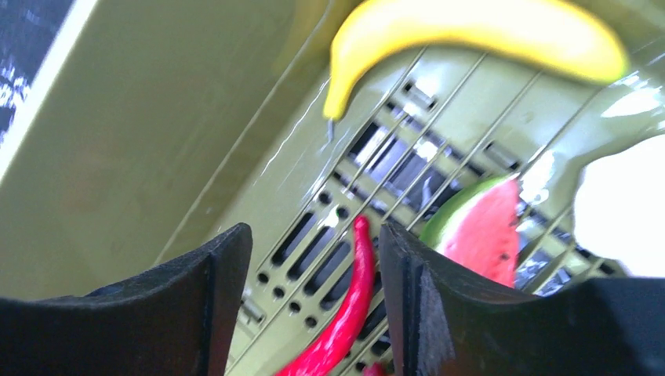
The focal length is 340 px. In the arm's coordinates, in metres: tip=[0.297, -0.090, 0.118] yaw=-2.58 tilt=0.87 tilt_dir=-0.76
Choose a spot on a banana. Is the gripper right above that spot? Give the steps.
Banana: at (546, 33)
Spot straight below the gripper: (353, 210)
Error right in the picture ≈ 0.104 m
Error up in the picture ≈ 0.094 m
Picture right, in the arm's axes = (cos(yaw), sin(yaw)) = (cos(-2.58), sin(-2.58)) = (-0.846, -0.533)
Picture up, in the arm's axes = (-sin(yaw), cos(yaw)) = (0.533, -0.846)
Move = error right * picture right + error up * picture up = 0.104 * (-0.846, -0.533) + 0.094 * (0.533, -0.846) = (-0.038, -0.135) m
Target = tip + move = (0.297, -0.090) + (-0.038, -0.135) = (0.259, -0.225) m
Length of the move = sqrt((-0.038)^2 + (-0.135)^2) = 0.140 m
Lined up (within 0.02 m)? 0.140 >= 0.02, so no
